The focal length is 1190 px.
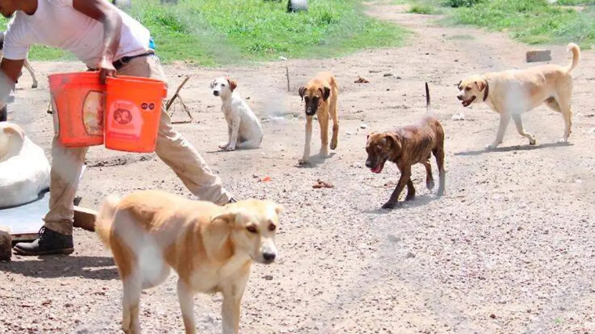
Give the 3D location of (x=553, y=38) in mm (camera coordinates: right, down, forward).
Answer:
(2640, -1332, 12412)

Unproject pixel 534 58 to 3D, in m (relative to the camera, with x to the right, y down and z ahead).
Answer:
(2.20, -1.02, 11.18)

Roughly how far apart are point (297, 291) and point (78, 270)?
984mm

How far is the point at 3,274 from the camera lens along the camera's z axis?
4.75m

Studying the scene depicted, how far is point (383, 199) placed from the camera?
6.65m

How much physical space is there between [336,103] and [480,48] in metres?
3.93

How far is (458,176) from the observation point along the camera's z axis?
7.16 meters

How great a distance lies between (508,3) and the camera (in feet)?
47.8

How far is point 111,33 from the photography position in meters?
4.85

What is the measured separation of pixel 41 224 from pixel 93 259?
20.8 inches

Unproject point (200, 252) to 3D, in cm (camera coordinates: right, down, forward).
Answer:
(-29, 26, 352)

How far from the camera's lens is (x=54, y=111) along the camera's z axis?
15.6 feet

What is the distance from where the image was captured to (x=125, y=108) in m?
4.59

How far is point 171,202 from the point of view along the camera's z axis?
383 centimetres

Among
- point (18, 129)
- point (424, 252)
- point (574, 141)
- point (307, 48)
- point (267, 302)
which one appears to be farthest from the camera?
point (307, 48)

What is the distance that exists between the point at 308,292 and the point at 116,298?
0.75 metres

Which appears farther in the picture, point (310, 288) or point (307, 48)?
point (307, 48)

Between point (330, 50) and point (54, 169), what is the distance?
23.8 ft

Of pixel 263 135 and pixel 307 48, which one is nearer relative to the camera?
pixel 263 135

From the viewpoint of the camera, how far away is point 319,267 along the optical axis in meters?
5.04

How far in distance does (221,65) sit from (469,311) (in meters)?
7.37

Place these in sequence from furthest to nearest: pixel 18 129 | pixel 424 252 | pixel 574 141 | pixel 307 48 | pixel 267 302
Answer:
pixel 307 48 → pixel 574 141 → pixel 18 129 → pixel 424 252 → pixel 267 302
